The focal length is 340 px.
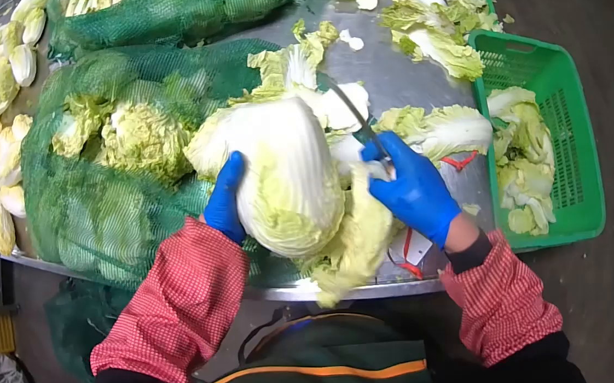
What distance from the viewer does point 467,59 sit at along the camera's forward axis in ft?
1.812

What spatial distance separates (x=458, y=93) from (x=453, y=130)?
0.086 m

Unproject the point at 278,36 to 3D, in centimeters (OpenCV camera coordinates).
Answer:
(-5.8, -32.1, 64.0)

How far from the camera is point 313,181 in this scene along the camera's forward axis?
35.6 centimetres

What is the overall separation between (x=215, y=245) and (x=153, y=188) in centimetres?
30.4

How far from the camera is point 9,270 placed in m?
1.695

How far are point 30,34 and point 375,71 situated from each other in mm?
1147

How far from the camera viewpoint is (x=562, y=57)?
705 millimetres

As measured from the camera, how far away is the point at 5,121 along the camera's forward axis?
789 millimetres

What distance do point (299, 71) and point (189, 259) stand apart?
16.20 inches

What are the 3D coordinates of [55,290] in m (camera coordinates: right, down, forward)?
(-1.521, 0.667, 1.574)

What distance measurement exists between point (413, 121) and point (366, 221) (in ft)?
0.813

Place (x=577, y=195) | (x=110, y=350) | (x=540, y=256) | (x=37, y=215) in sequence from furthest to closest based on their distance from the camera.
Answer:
(x=540, y=256) → (x=577, y=195) → (x=37, y=215) → (x=110, y=350)

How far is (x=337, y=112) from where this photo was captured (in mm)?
573

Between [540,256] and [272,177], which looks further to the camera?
[540,256]

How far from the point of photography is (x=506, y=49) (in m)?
0.750

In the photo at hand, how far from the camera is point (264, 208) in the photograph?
13.81 inches

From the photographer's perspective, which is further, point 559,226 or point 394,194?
point 559,226

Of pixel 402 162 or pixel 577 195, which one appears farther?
pixel 577 195

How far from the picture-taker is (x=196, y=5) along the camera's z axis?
0.561m

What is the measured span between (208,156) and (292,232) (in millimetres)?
243

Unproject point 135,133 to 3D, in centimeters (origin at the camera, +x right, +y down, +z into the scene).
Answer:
(-30.1, -9.7, 52.6)

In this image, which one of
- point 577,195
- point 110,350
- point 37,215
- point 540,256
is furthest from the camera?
point 540,256
